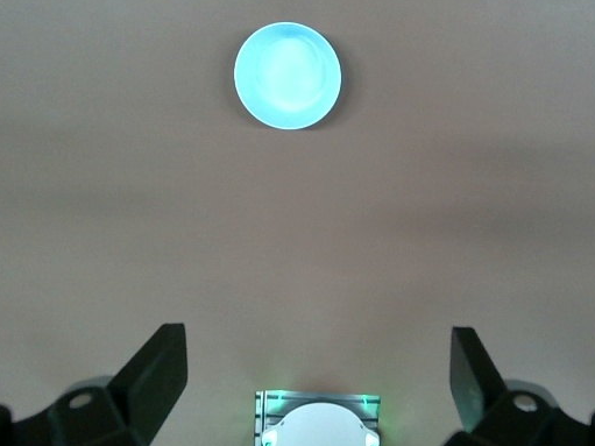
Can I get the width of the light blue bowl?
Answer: 12.1 centimetres.
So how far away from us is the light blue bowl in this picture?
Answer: 55.0 centimetres.
